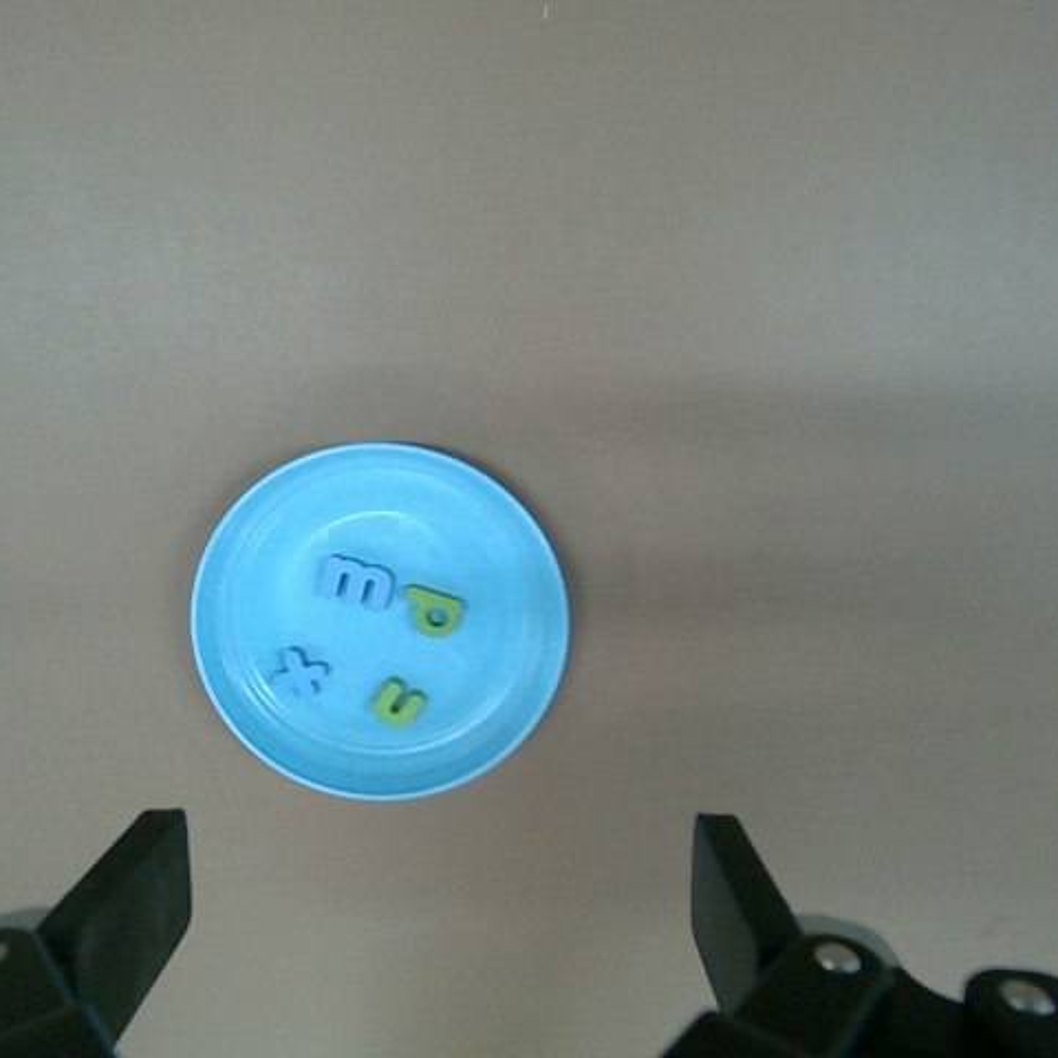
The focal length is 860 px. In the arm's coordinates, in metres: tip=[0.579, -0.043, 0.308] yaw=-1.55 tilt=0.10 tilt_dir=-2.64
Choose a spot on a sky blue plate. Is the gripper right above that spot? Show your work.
Sky blue plate: at (497, 563)
Where the gripper would land: (447, 551)
Error right in the image ~ 0.027 m
Error up in the image ~ -0.008 m
Image right, in the arm's axes = (cos(yaw), sin(yaw)) = (cos(-1.55), sin(-1.55)) = (0.021, -1.000)
Image up, in the arm's axes = (-sin(yaw), cos(yaw)) = (1.000, 0.021)
Move = error right * image right + error up * image up = 0.027 * (0.021, -1.000) + (-0.008) * (1.000, 0.021) = (-0.007, -0.027) m
New position = tip + move = (0.579, -0.043) + (-0.007, -0.027) = (0.572, -0.070) m
Length of the move = sqrt((-0.007)**2 + (-0.027)**2) = 0.028 m
Lined up (within 0.02 m)? 0.028 >= 0.02, so no
